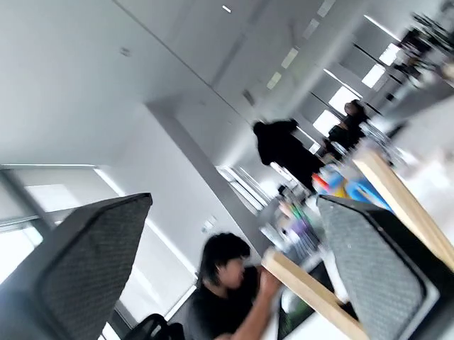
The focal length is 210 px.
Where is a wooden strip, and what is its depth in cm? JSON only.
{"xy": [303, 285], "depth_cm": 25.9}
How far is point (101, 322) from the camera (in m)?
0.064
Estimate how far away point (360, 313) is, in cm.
7.6
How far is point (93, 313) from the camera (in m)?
0.061
